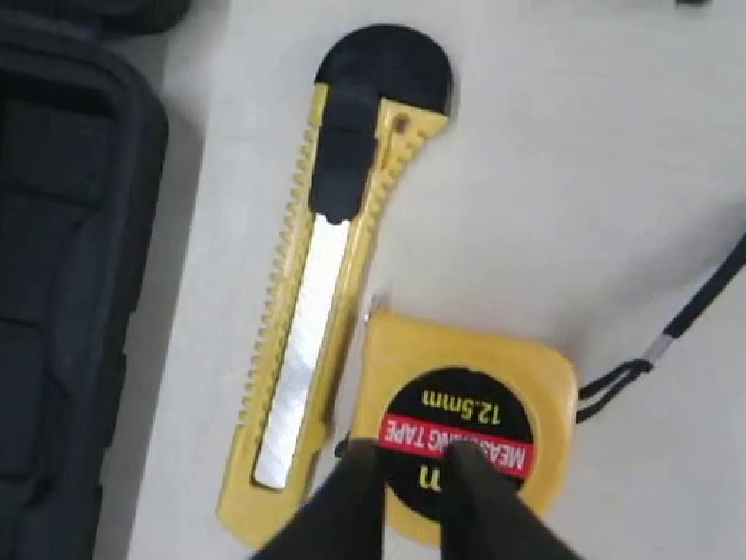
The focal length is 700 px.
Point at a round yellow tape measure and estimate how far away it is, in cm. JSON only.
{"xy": [440, 385], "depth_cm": 18.5}
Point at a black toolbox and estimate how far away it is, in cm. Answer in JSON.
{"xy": [52, 132], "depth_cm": 19.4}
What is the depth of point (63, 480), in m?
0.185
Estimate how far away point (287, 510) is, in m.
0.202
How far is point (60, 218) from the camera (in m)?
0.195
